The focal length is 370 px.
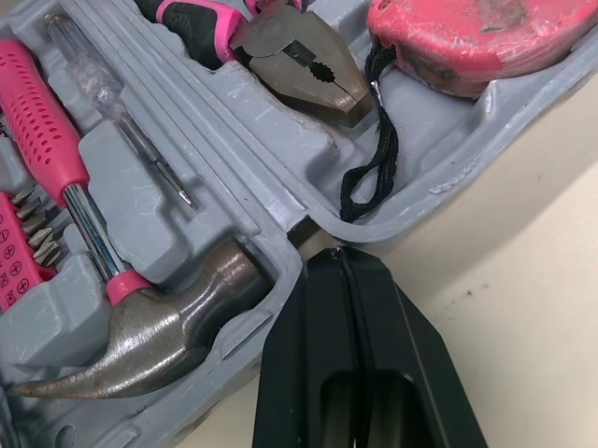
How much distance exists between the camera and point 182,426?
94 millimetres

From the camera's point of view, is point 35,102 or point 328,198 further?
point 35,102

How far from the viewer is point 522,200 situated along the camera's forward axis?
106mm

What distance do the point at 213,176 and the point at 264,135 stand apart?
0.019 meters

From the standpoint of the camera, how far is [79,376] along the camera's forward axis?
97mm

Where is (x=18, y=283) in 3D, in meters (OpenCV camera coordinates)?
(-0.097, 0.020, 0.123)

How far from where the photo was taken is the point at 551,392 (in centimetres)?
9.3

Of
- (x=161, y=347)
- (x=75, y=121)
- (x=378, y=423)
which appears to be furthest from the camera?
(x=75, y=121)

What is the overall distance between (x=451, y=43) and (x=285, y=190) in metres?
0.059

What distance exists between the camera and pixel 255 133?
0.355 ft

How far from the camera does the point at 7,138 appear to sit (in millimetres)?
147

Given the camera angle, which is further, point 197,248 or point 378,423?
point 197,248

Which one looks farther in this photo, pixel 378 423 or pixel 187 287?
pixel 187 287

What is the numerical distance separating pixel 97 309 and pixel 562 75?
0.139 m

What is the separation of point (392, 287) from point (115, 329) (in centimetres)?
7.6

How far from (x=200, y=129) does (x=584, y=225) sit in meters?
0.117

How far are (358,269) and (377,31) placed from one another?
0.259 ft

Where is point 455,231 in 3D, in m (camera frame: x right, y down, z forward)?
(0.046, 0.002, 0.108)

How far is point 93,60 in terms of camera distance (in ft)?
0.490

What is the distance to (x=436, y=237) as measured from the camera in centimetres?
10.8

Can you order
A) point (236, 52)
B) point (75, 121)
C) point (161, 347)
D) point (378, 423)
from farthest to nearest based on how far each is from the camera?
1. point (75, 121)
2. point (236, 52)
3. point (161, 347)
4. point (378, 423)

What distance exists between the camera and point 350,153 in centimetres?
11.0

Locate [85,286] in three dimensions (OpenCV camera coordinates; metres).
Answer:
(-0.065, 0.019, 0.109)
